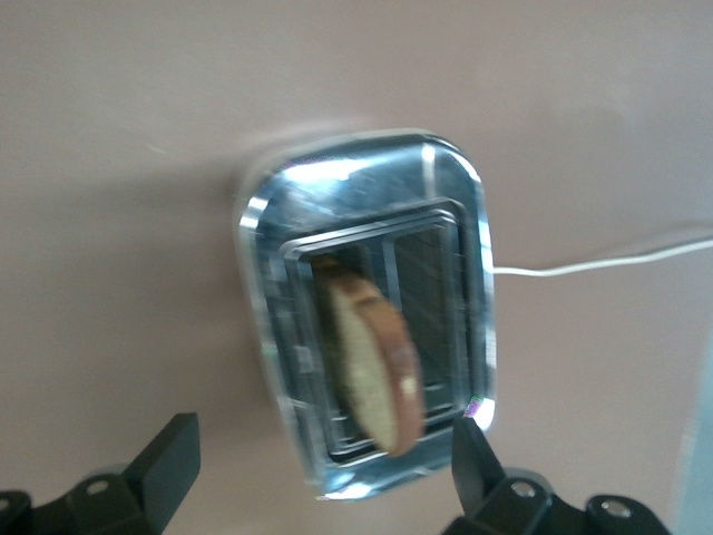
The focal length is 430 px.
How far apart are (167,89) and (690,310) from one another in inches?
28.83

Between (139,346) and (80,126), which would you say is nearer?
(80,126)

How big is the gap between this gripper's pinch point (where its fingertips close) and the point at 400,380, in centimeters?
7.0

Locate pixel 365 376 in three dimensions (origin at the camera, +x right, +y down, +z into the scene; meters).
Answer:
(0.004, 0.062, 0.249)

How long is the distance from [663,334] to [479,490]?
0.66m

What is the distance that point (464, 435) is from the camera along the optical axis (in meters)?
0.13

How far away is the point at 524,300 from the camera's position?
1.751ft

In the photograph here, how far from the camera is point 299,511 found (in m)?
0.52

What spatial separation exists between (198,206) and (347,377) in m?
0.22

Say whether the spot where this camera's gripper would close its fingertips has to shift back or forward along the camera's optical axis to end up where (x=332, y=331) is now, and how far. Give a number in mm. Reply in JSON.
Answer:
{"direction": "forward", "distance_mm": 109}

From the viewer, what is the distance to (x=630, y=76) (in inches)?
19.33

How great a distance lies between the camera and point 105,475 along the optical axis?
0.386 ft

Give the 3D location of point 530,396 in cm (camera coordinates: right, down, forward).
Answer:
(23.2, 17.2, 58.1)

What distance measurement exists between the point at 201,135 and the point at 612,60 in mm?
450

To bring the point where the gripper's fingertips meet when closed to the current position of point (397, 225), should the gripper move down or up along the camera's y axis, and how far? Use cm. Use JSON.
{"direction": "up", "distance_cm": 8.6}

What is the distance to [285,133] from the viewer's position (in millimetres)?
399

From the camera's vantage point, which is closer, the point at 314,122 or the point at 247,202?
the point at 247,202

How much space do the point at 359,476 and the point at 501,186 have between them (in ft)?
1.11

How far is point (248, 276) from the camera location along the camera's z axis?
251 mm

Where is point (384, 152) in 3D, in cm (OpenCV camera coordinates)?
(1.5, -6.7, 24.5)

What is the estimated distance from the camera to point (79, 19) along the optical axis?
332 mm

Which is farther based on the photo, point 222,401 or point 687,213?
point 687,213

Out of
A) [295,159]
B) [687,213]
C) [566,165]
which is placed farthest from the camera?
[687,213]

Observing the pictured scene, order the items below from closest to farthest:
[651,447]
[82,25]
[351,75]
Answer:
[82,25] < [351,75] < [651,447]

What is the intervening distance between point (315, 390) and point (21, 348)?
0.29 m

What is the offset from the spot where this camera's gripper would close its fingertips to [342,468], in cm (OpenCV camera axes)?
(-0.1, 7.9, 13.4)

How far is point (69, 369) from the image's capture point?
1.307ft
